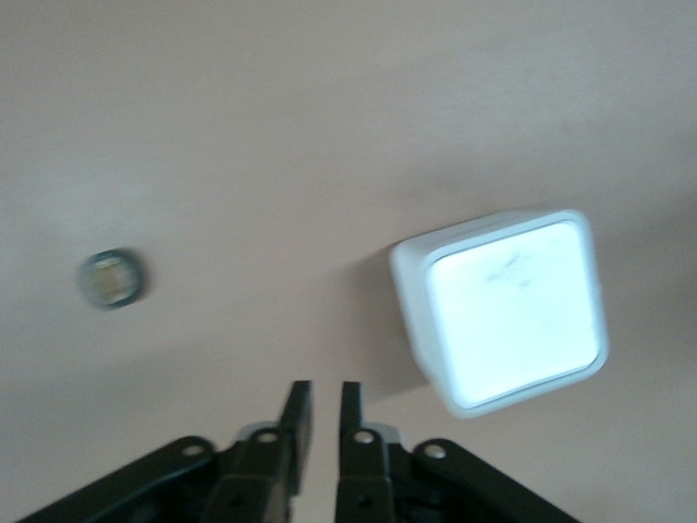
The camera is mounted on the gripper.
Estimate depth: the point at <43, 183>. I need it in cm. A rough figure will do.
39 cm
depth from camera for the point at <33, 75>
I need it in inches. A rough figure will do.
15 in
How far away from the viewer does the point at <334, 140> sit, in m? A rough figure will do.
0.42 m
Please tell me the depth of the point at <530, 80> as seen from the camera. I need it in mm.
440 mm
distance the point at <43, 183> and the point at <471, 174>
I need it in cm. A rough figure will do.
42 cm
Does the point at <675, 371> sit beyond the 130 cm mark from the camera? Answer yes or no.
no
